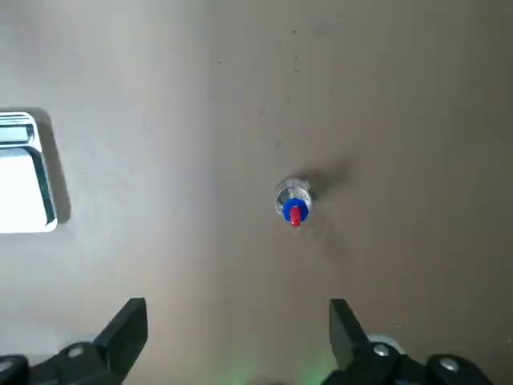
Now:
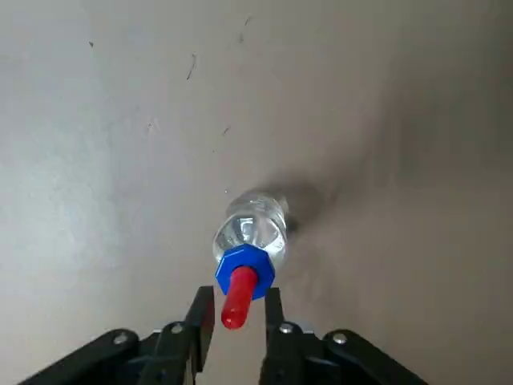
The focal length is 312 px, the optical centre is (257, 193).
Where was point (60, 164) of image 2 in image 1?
[187, 161]
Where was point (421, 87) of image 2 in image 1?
[382, 123]
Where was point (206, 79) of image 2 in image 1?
[270, 118]
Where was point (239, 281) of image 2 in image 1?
[296, 212]
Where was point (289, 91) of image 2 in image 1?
[313, 124]
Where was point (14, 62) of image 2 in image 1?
[169, 108]
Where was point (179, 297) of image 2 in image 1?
[247, 237]
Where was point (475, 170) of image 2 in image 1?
[411, 167]
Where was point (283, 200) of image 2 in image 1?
[308, 182]
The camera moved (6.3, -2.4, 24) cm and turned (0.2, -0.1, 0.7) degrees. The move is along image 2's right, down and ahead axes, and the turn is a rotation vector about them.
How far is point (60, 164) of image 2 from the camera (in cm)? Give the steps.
Match in image 1: (187, 161)
Lens distortion: small
Corrected for the turn = (187, 161) rotated by (-0.2, 0.1, -0.7) degrees = (187, 163)
Shift in x = 187 - 60 = 127 px
Pixels from centre = 187 - 257 = -70 px
Depth = (focal length · move right - pixels from centre · move ahead) / shift = (312 · 6.3 - (-70) · 24) / 127 = (1965.6 - (-1680)) / 127 = 3645.6 / 127 = 28.7 cm
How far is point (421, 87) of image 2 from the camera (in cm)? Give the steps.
Match in image 1: (382, 123)
Lens distortion: small
Corrected for the turn = (382, 123) rotated by (-0.2, 0.1, -0.7) degrees = (382, 123)
Shift in x = 382 - 421 = -39 px
Pixels from centre = 382 - 257 = 125 px
Depth = (focal length · move right - pixels from centre · move ahead) / shift = (312 · 6.3 - 125 · 24) / (-39) = (1965.6 - 3000) / (-39) = -1034.4 / (-39) = 26.5 cm
